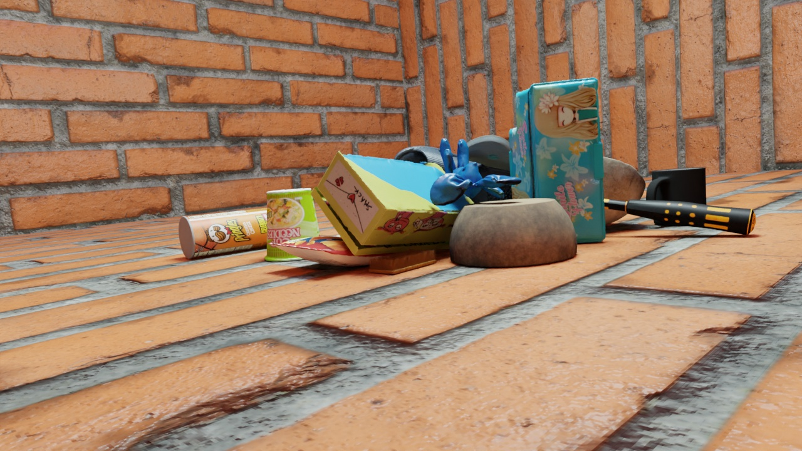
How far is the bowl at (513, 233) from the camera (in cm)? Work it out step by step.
Opposite edges: (449, 238), (576, 233)
Real size ≈ 16.3 cm
Apparent size = √((576 − 449)² + (238 − 233)²) = 127 px
Focal length ≈ 570 px
Depth = focal length × real size ÷ apparent size = 570 × 16.3 ÷ 127 = 73.2 cm
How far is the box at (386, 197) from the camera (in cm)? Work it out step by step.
Opposite edges: (320, 207), (461, 208)
Real size ≈ 19.6 cm
Apparent size = √((461 − 320)² + (208 − 207)²) = 141 px
Depth = focal length × real size ÷ apparent size = 570 × 19.6 ÷ 141 = 79.2 cm
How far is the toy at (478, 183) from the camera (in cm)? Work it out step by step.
Opposite edges: (434, 182), (521, 182)
Real size ≈ 12.0 cm
Apparent size = 521 − 434 = 87 px
Depth = focal length × real size ÷ apparent size = 570 × 12.0 ÷ 87 = 78.6 cm
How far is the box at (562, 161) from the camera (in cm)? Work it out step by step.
Opposite edges: (570, 79), (578, 243)
Real size ≈ 23.8 cm
Apparent size = √((578 − 570)² + (243 − 79)²) = 164 px
Depth = focal length × real size ÷ apparent size = 570 × 23.8 ÷ 164 = 82.7 cm
